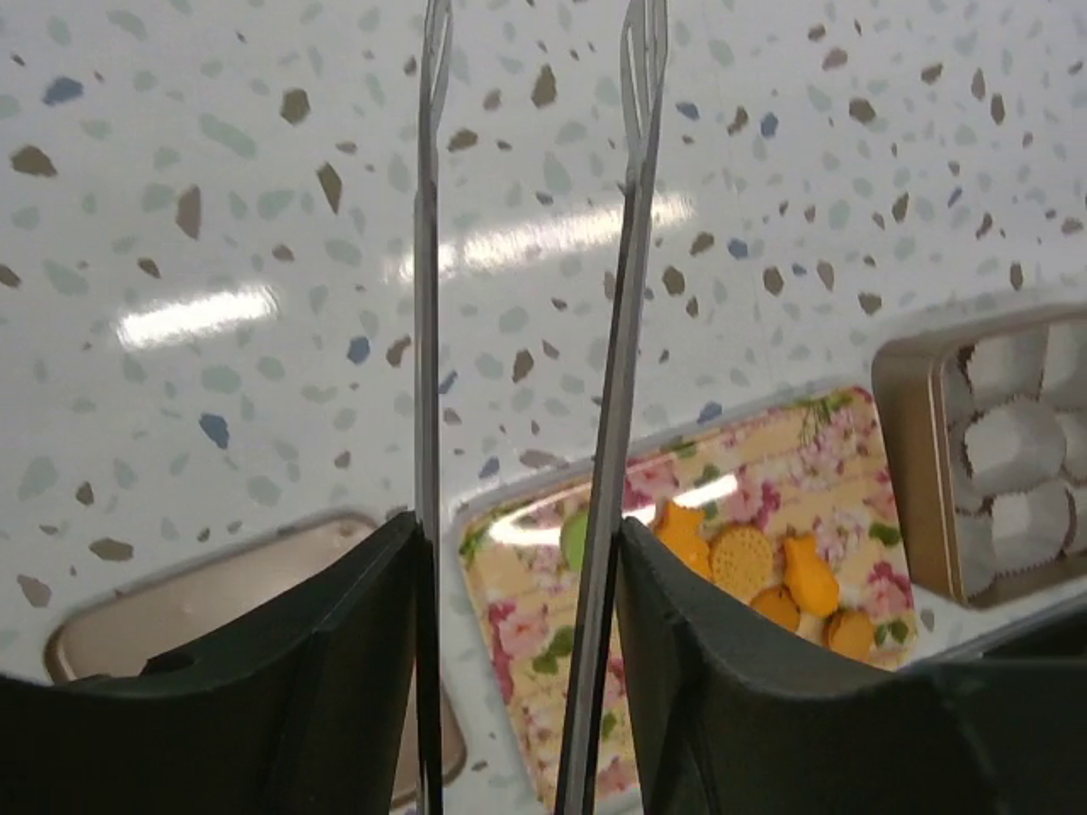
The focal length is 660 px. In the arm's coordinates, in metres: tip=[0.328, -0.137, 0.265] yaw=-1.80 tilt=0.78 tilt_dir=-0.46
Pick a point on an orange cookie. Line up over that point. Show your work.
Orange cookie: at (741, 559)
Spot straight below the gripper: (439, 417)
Gap right in the image ≈ 0.193 m
Gap up in the image ≈ -0.097 m
Image right, in the arm's axes = (cos(yaw), sin(yaw)) = (cos(-1.80), sin(-1.80)) = (-0.227, -0.974)
Image up, in the arm's axes = (-sin(yaw), cos(yaw)) = (0.974, -0.227)
Move = gap right × image right + gap up × image up = 0.193 × (-0.227, -0.974) + (-0.097) × (0.974, -0.227) = (-0.138, -0.166) m
Goal = tip + move = (0.328, -0.137) + (-0.138, -0.166) = (0.190, -0.303) m
Length of the move = √((-0.138)² + (-0.166)²) = 0.216 m
Lined up already (within 0.02 m)? 0.216 ≥ 0.02, so no
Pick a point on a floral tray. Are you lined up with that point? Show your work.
Floral tray: at (802, 466)
Spot straight below the gripper: (439, 417)
Gap right in the image ≈ 0.245 m
Gap up in the image ≈ -0.039 m
Image right, in the arm's axes = (cos(yaw), sin(yaw)) = (cos(-1.80), sin(-1.80)) = (-0.227, -0.974)
Image up, in the arm's axes = (-sin(yaw), cos(yaw)) = (0.974, -0.227)
Move = gap right × image right + gap up × image up = 0.245 × (-0.227, -0.974) + (-0.039) × (0.974, -0.227) = (-0.094, -0.230) m
Goal = tip + move = (0.328, -0.137) + (-0.094, -0.230) = (0.234, -0.367) m
Length of the move = √((-0.094)² + (-0.230)²) = 0.248 m
Lined up (within 0.02 m)? 0.248 ≥ 0.02, so no
